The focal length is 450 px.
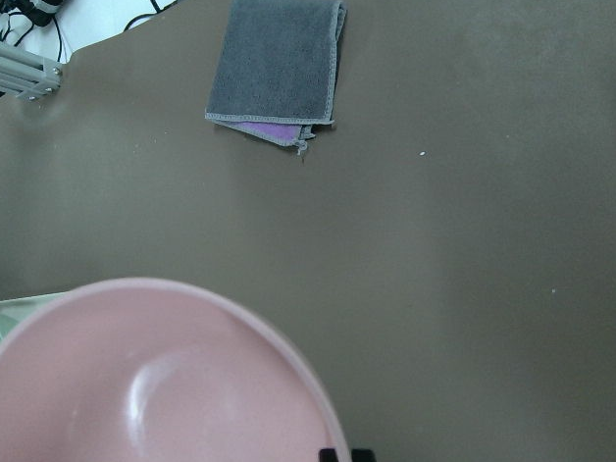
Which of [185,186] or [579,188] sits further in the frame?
[185,186]

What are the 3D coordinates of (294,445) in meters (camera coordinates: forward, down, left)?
(0.191, 0.090, 0.006)

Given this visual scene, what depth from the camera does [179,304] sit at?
7.64 inches

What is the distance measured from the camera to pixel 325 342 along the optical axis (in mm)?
393

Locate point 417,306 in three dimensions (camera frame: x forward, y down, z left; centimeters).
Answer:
(35.7, 5.9, -8.6)

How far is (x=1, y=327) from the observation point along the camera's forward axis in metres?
0.53

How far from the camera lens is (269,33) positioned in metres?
0.42

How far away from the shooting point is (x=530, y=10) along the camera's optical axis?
0.33 meters

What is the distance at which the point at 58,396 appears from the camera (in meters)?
0.20

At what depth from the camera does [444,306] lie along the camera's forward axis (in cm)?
34.8

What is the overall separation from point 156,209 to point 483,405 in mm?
364

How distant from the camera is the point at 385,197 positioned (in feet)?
1.22

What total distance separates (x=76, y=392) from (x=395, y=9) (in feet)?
1.16

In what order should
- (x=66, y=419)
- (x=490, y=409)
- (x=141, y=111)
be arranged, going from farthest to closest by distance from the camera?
(x=141, y=111), (x=490, y=409), (x=66, y=419)

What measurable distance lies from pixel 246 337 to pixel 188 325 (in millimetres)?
26

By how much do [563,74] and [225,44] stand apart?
0.29 metres

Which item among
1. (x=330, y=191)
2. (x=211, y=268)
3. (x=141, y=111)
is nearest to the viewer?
(x=330, y=191)

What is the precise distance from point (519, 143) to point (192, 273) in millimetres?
321

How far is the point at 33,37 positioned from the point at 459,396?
0.87m

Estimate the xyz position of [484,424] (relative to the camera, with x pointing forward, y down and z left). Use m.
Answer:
(0.332, 0.141, -0.129)

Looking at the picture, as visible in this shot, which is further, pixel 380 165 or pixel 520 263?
pixel 380 165

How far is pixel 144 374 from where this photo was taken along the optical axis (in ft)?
0.68

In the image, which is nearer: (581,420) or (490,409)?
(581,420)
